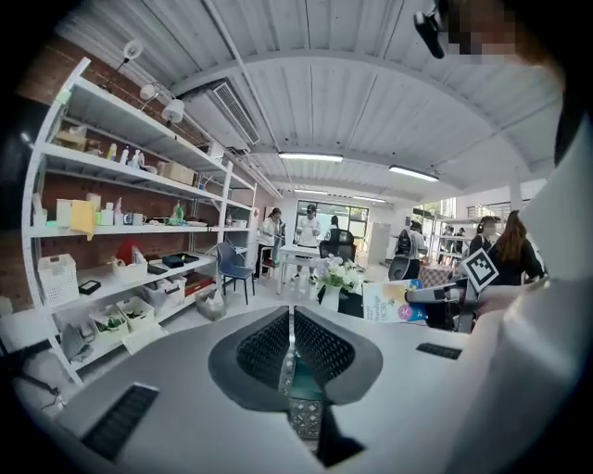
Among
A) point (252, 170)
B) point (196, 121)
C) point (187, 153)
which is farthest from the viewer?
point (252, 170)

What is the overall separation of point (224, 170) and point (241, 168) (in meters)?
1.785

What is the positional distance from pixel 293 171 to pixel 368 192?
2.575 m

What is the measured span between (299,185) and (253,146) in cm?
229.9

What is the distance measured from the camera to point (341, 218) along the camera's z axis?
465.7cm

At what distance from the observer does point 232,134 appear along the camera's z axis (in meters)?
1.887

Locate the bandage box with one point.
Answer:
(394, 301)

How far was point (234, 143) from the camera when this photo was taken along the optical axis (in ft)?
7.041

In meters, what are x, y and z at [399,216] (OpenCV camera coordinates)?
(4.195, -0.849, 4.733)

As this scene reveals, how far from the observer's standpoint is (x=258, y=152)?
2.758m

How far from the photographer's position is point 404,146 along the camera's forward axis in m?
1.918

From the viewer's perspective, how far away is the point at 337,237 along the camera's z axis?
1443 millimetres

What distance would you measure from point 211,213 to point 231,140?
1.379m

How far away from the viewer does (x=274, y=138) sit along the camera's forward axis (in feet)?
7.053

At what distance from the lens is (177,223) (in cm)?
118.6

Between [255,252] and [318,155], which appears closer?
[318,155]

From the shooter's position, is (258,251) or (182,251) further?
(258,251)

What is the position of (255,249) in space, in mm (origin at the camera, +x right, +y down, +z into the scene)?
(-941, 293, 3325)
